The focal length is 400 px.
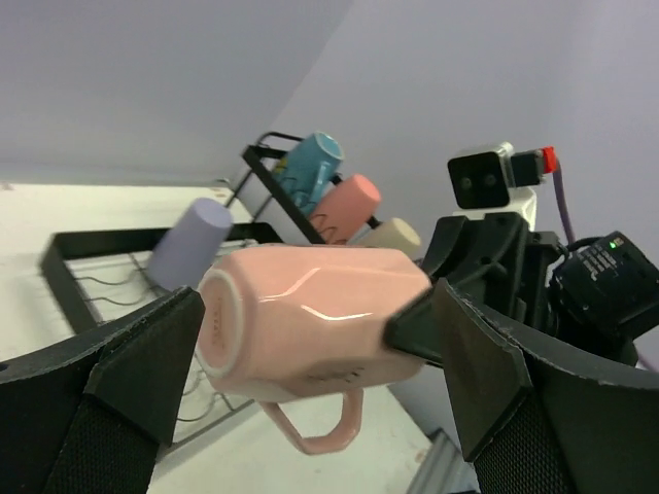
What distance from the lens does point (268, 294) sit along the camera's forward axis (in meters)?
0.168

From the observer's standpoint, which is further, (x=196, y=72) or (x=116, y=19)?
(x=196, y=72)

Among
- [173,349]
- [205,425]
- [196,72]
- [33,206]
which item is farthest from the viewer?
[196,72]

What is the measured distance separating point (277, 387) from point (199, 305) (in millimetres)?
55

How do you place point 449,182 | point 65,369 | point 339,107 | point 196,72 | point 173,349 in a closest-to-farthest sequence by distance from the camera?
1. point 65,369
2. point 173,349
3. point 196,72
4. point 449,182
5. point 339,107

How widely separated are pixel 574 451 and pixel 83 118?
2.355 feet

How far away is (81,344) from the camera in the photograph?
0.092 m

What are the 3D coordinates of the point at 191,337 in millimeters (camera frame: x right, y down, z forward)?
(-51, 30, 140)

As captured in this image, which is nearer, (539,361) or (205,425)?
(539,361)

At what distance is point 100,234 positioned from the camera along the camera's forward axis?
1.695 feet

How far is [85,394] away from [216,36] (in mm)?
694

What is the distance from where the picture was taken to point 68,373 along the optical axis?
0.077 meters

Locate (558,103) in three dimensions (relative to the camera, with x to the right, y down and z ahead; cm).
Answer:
(36.8, -24.2, 65.6)

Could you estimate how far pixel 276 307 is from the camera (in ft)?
0.549

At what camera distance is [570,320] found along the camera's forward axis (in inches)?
11.46

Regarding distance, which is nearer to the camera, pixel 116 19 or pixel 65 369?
pixel 65 369

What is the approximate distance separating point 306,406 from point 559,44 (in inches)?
28.07

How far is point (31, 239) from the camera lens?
1.708 ft

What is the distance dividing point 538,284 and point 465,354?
0.524 feet

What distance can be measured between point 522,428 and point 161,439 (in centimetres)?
9.6

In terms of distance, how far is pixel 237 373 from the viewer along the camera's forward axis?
166 millimetres

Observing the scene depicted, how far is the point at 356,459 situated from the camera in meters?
0.621

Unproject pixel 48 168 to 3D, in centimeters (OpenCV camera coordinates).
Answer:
(-44.9, -12.8, 62.0)
